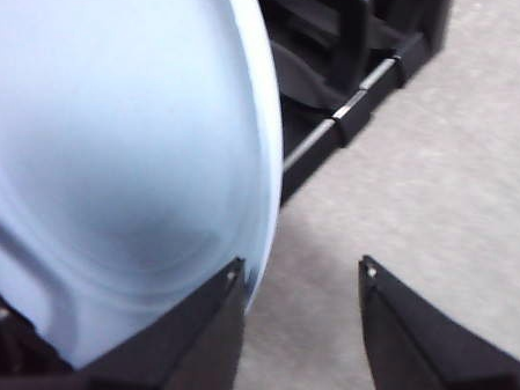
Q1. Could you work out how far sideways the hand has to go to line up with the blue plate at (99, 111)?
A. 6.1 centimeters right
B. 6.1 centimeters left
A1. B

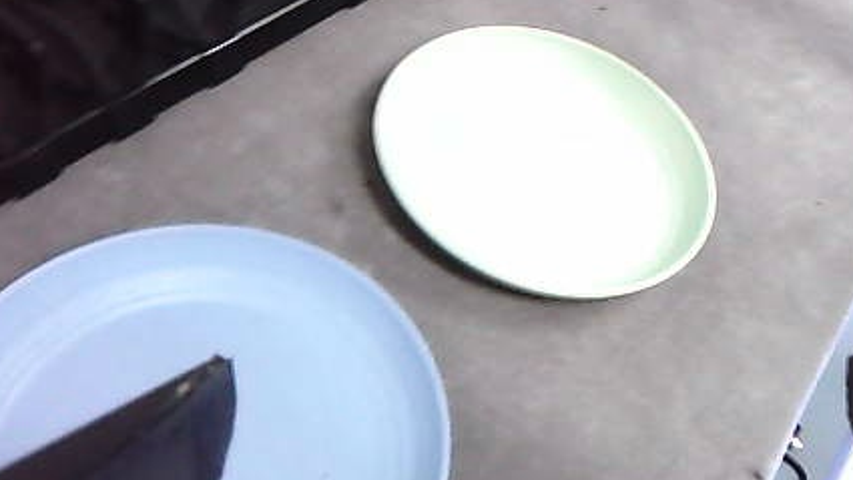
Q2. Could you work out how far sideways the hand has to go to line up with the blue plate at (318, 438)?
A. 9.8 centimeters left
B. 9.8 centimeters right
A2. A

